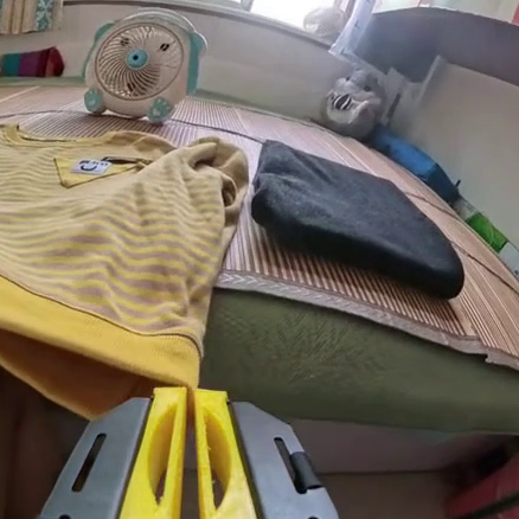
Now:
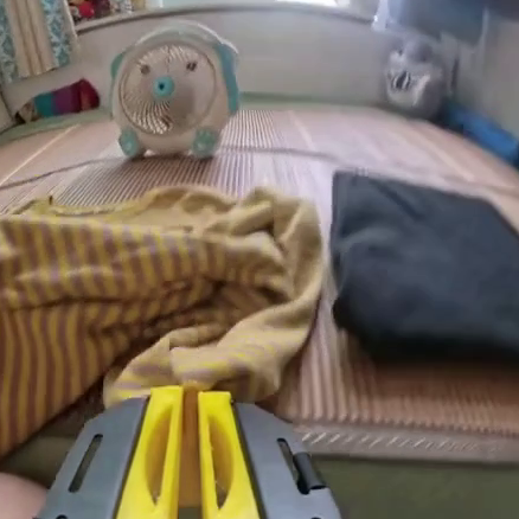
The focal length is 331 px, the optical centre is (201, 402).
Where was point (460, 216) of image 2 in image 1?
[362, 184]
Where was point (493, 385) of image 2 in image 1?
[378, 284]
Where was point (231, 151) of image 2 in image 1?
[179, 123]
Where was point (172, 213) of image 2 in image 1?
[126, 150]
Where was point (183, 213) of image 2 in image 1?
[135, 151]
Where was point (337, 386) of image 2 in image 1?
[252, 255]
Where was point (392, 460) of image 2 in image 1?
[297, 304]
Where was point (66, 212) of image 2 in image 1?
[32, 138]
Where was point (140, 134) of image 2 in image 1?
[105, 94]
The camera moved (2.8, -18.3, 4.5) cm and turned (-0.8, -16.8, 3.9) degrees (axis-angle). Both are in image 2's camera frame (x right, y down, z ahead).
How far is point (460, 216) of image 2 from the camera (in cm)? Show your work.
Same point in image 1: (362, 184)
Lens distortion: too large to triangulate
Estimated depth ≈ 38.4 cm
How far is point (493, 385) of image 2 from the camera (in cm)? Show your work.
Same point in image 1: (378, 284)
Lens distortion: too large to triangulate
Estimated depth ≈ 29.4 cm
